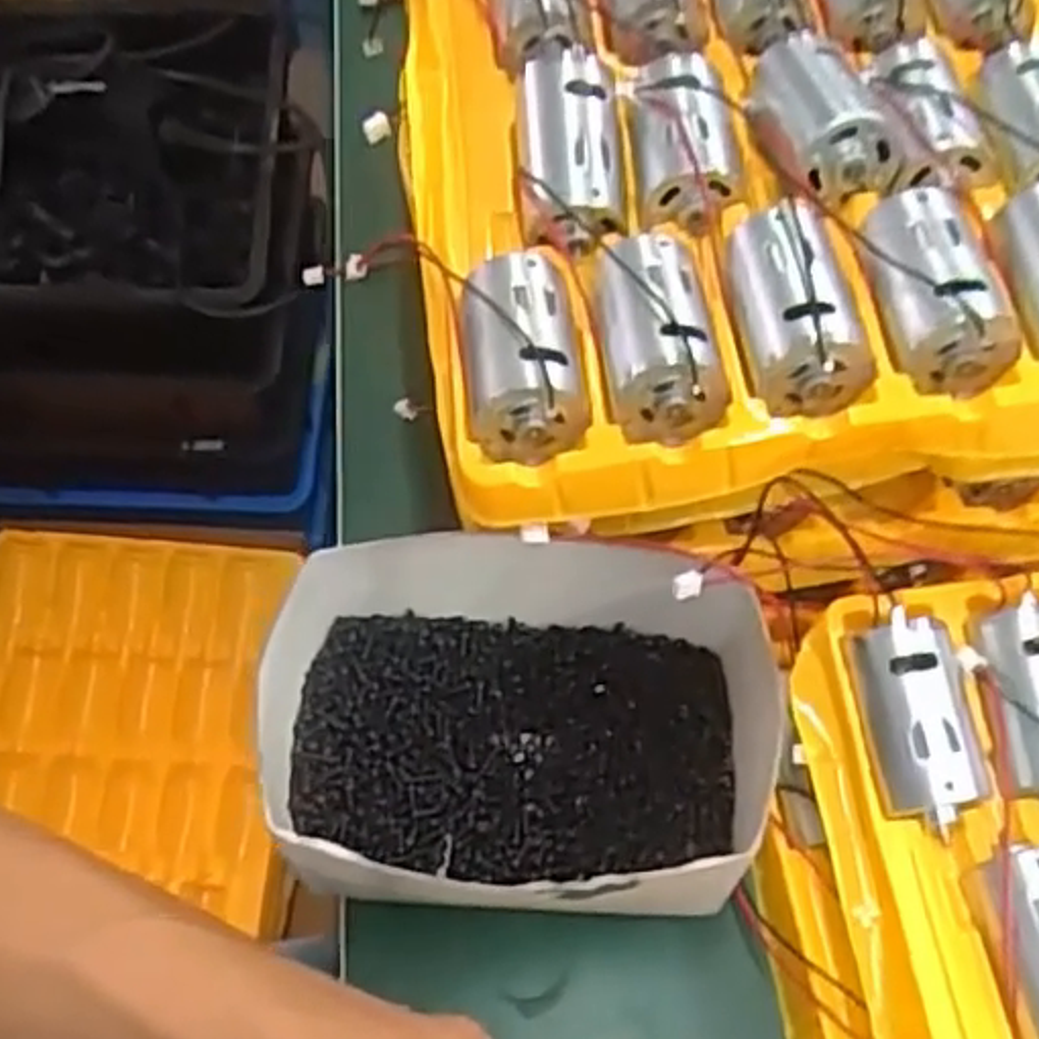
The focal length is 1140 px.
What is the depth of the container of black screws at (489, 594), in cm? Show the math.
Edges: (254, 724), (786, 724)
Real span ≈ 17.1 cm
Span in pixels = 786 - 254 = 532 px
Depth = focal length · real span / span in pixels = 1140 · 17.1 / 532 = 36.6 cm
